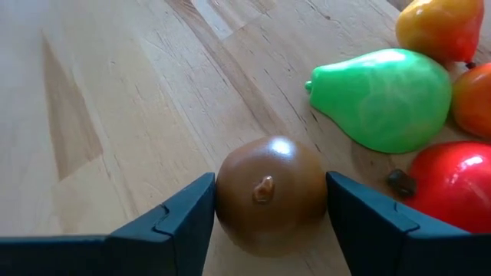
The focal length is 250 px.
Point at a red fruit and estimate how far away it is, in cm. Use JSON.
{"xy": [453, 195], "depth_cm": 8.4}
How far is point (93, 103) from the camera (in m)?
0.16
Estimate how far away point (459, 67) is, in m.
0.12
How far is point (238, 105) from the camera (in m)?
0.13
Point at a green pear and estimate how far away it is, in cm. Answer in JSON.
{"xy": [383, 95], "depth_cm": 10.0}
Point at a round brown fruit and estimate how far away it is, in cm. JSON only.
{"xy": [270, 192], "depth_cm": 8.4}
